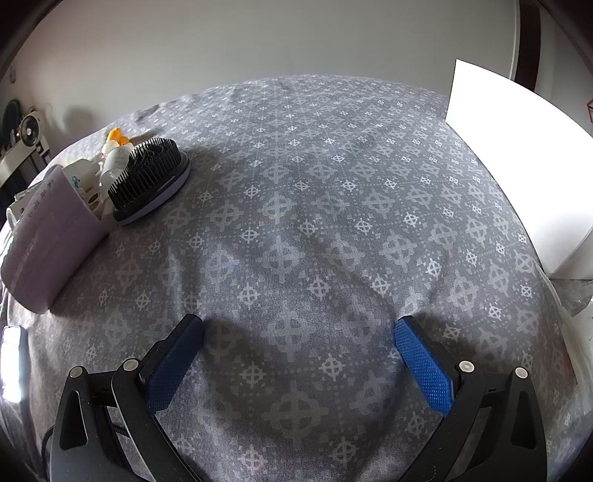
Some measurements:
which of the spot at pixel (344, 425) and the spot at pixel (308, 125) does the camera see from farther away The spot at pixel (308, 125)
What is the distance between the camera and the spot at pixel (363, 265)? Give it in millimetres. 128 millimeters
For this image, determine the depth of the spot at pixel (137, 114). Give it in millimetres. 372 millimeters
Estimate how far from the lens the spot at pixel (175, 330) is. Give it in millimetres. 89 millimeters
Tell me if the spot at pixel (317, 317) is nearer to the camera than 200 millimeters. Yep
Please give distance of the spot at pixel (197, 326) from the spot at pixel (175, 330). Give it in millimetres. 14 millimeters
